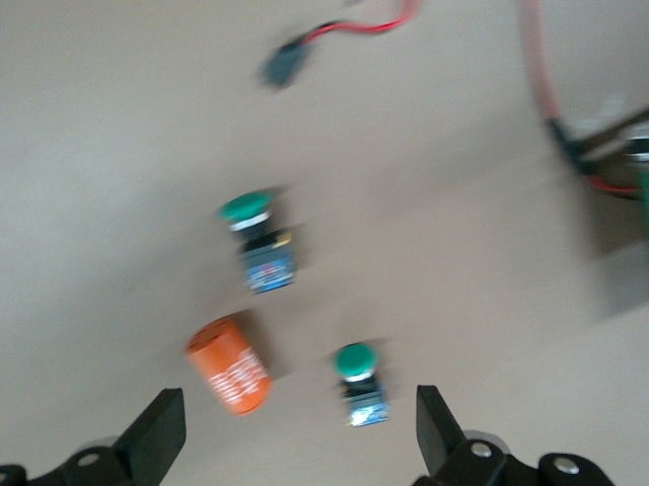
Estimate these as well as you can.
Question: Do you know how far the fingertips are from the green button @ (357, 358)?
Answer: 21.0 centimetres

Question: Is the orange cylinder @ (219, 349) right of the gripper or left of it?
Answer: left

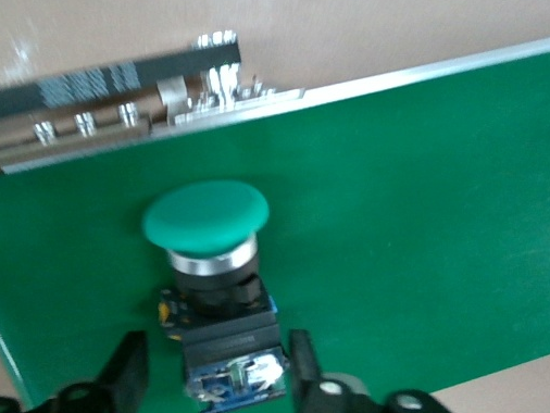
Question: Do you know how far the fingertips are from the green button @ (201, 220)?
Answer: 5.8 centimetres

